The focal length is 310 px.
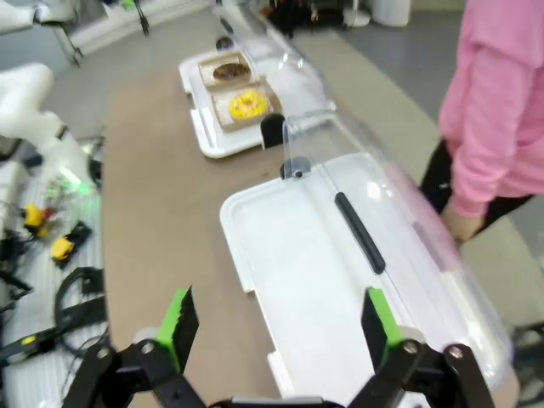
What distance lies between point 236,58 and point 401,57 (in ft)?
7.05

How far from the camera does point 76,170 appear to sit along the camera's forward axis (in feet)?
2.63

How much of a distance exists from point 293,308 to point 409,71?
2443 mm

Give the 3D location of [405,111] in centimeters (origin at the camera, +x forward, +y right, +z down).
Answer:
(193.3, 92.1, -69.4)

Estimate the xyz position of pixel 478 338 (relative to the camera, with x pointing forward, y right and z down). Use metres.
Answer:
(0.238, 0.203, 0.126)

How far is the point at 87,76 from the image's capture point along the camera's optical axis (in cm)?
288.4

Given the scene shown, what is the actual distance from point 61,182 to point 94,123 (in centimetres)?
191.0

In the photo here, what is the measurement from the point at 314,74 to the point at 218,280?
433 mm

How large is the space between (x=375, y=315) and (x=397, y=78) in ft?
8.20

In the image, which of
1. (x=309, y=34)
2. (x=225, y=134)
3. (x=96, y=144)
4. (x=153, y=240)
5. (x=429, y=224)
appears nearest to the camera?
(x=429, y=224)

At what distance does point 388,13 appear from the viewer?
2577mm

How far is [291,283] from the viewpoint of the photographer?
0.47m

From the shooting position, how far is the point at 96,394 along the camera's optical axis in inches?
2.75

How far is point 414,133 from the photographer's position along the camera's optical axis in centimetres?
181.3

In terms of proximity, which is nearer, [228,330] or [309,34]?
[228,330]

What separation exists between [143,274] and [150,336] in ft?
1.49

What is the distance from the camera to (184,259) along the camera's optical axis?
1.700 feet

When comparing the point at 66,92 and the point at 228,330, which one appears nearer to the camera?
the point at 228,330

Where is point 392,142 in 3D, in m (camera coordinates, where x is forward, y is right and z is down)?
(1.786, 0.743, -0.430)

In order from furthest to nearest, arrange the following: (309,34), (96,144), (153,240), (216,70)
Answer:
1. (309,34)
2. (96,144)
3. (216,70)
4. (153,240)

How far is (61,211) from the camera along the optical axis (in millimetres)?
810

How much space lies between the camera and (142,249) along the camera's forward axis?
53.8cm

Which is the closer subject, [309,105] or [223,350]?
[223,350]
